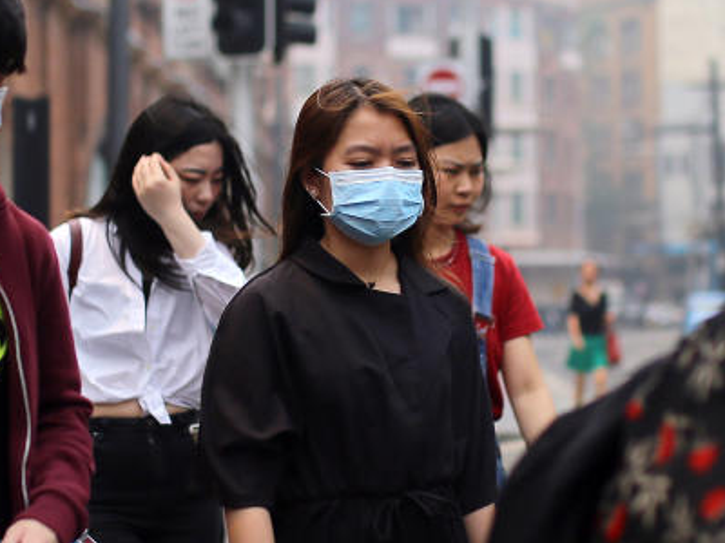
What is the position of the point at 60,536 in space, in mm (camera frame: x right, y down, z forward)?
(-505, 444, 3015)

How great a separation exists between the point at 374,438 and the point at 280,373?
244mm

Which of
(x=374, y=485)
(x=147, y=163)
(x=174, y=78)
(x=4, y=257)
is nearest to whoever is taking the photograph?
(x=4, y=257)

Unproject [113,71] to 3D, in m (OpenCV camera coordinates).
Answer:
(-2.48, -1.99, 17.83)

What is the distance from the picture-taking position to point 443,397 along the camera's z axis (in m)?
3.77

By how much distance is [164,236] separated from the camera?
522 cm

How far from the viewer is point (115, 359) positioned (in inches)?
199

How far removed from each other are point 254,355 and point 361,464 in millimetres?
316

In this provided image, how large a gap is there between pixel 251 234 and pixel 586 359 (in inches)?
690

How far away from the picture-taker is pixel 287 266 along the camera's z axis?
12.8 feet

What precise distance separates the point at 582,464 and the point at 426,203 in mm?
2130

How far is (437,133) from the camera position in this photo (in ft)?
19.2

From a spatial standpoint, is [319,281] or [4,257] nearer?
[4,257]

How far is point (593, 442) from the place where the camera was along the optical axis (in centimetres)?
214

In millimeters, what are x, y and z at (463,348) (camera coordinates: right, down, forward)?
(220, 169, 3939)

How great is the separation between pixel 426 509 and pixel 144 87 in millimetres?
39274

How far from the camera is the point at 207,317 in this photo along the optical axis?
17.0 ft

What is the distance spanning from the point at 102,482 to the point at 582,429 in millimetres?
2843

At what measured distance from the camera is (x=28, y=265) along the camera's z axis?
3181mm

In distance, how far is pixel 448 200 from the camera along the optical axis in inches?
224

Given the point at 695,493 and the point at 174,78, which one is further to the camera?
the point at 174,78

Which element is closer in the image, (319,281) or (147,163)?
(319,281)

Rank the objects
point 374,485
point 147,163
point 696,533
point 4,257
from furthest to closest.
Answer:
1. point 147,163
2. point 374,485
3. point 4,257
4. point 696,533
